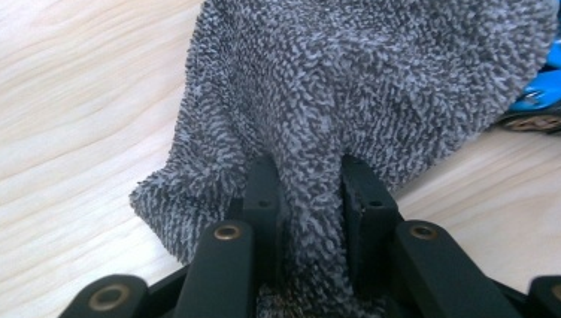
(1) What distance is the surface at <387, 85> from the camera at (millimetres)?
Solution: 91 mm
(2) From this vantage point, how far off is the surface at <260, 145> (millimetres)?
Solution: 99 mm
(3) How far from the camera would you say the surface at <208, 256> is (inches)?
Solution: 2.4 in
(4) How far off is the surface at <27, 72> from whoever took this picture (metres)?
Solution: 0.135 m
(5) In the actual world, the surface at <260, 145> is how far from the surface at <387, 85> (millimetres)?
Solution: 40 mm
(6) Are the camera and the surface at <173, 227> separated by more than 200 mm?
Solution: no
